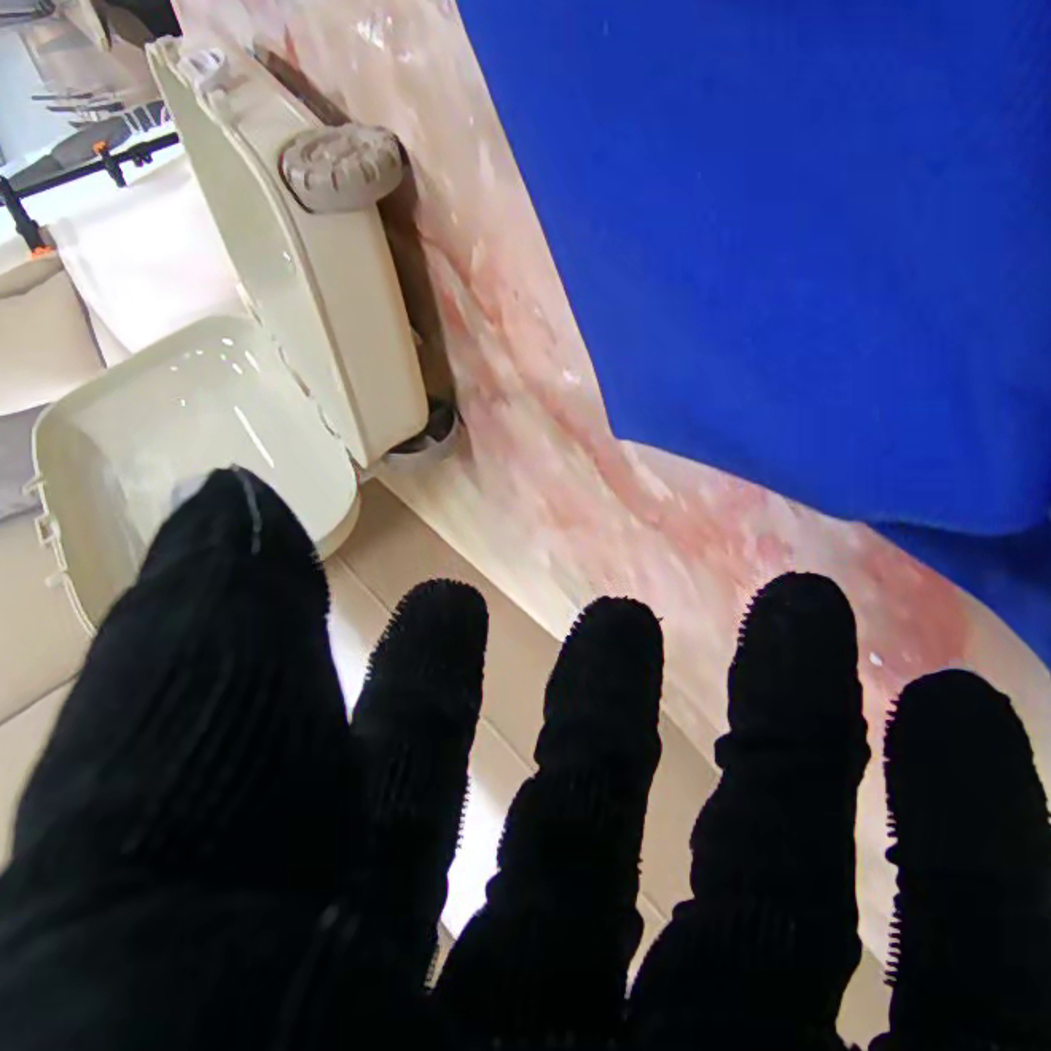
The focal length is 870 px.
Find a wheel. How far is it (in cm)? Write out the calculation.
Pixel: (344, 161)
Edges: (283, 175), (404, 162)
Span in pixels = √((404 − 283)² + (175 − 162)²) = 122 px
Physical span ≈ 5.7 cm
Distance from the camera = focal length × physical span / span in pixels = 870 × 5.7 / 122 = 40.6 cm
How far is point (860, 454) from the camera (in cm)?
16.4
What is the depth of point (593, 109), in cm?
17.9
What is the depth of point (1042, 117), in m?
0.111
